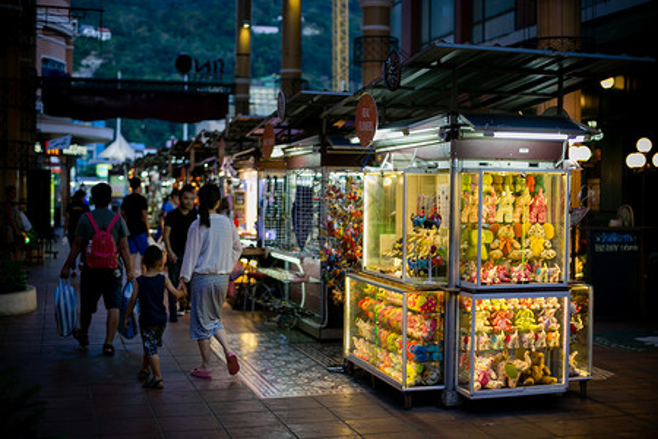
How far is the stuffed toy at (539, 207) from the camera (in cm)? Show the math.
Endpoints: (540, 186), (538, 222)
Physical span ~ 32.2 cm
Span in pixels = sqrt((540 - 538)**2 + (222 - 186)**2) = 36 px
Focal length ~ 750 px
Depth = focal length * physical span / span in pixels = 750 * 32.2 / 36 = 670.8 cm
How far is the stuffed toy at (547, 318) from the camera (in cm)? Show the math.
Endpoints: (548, 308), (548, 330)
Physical span ~ 19.8 cm
Span in pixels = 330 - 308 = 22 px
Depth = focal length * physical span / span in pixels = 750 * 19.8 / 22 = 675.0 cm
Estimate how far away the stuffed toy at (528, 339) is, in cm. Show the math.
Endpoints: (528, 329), (528, 348)
Physical span ~ 16.7 cm
Span in pixels = 348 - 329 = 19 px
Depth = focal length * physical span / span in pixels = 750 * 16.7 / 19 = 659.2 cm
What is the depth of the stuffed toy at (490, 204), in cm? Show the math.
Endpoints: (491, 186), (488, 222)
Physical span ~ 31.3 cm
Span in pixels = sqrt((491 - 488)**2 + (222 - 186)**2) = 36 px
Depth = focal length * physical span / span in pixels = 750 * 31.3 / 36 = 652.1 cm
